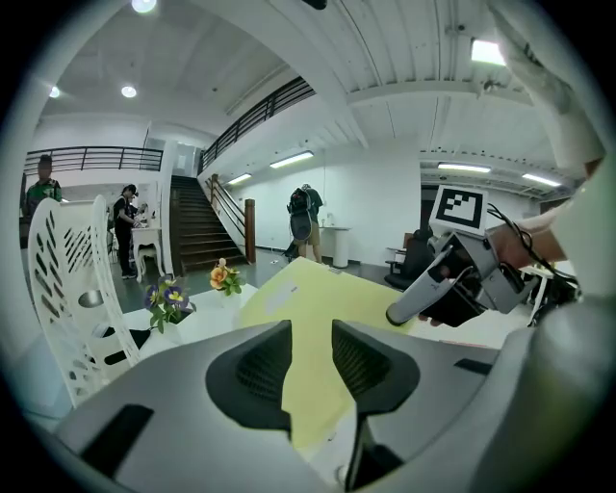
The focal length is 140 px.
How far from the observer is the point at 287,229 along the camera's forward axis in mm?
3770

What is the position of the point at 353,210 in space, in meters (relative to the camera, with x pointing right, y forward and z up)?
(0.857, 2.827, 0.772)

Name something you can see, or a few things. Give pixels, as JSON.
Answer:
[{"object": "folder", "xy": [309, 309]}]

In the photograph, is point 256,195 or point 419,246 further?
point 256,195

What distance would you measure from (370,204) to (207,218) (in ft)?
12.213

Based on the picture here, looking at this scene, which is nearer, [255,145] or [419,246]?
[419,246]

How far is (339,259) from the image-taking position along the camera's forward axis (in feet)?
8.828

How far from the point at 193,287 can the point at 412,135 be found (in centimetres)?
431.5

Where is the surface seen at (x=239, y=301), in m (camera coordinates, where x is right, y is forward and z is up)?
(-0.223, 0.410, -0.165)

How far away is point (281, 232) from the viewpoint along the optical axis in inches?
152.64

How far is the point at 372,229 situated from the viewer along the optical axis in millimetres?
2674

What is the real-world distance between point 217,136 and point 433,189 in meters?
8.884

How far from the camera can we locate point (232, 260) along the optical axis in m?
2.571

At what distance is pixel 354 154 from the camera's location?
2.651 m

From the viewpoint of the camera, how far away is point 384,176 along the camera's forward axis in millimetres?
2425

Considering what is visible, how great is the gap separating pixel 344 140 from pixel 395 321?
3418mm

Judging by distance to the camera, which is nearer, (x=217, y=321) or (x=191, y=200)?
(x=217, y=321)

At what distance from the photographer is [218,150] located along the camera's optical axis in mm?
3574
